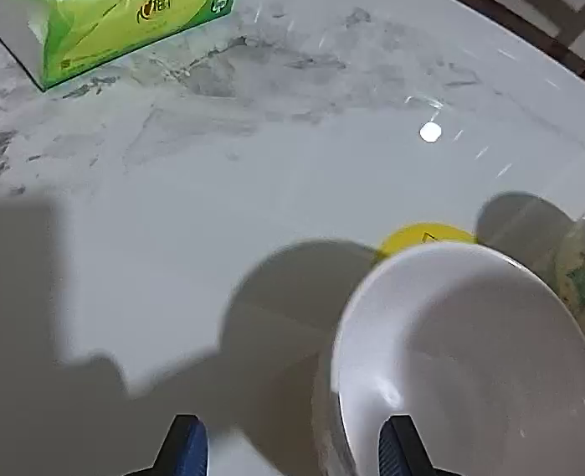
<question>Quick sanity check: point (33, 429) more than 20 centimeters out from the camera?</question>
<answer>no</answer>
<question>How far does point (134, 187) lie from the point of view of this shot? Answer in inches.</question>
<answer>9 inches</answer>
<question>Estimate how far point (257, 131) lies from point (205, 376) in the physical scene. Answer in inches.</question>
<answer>5 inches</answer>
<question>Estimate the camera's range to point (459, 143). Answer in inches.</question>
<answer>12 inches</answer>
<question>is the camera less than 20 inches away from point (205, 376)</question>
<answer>yes</answer>
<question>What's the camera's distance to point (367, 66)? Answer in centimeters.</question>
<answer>32 centimeters</answer>
